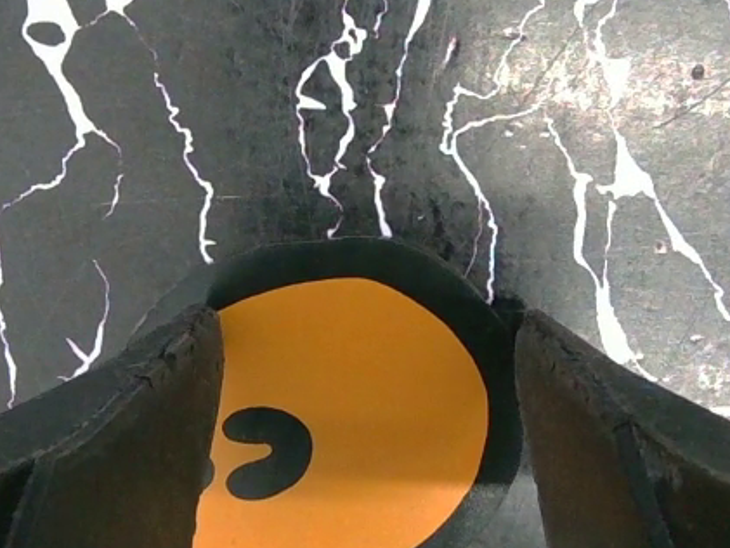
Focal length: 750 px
Between point (423, 91) and point (151, 418), the greater distance from the camera belongs to point (423, 91).
distance from point (285, 391) to point (151, 418) is roughly 2.0 inches
Measured point to point, point (203, 176) and point (423, 91) are 1.8 inches apart.
Going straight from point (671, 59) to point (245, 158) covers 3.3 inches.
The picture puts point (203, 176) at a depth of 5.8 inches.
Point (245, 158) appears at a camera distance of 5.8 inches.
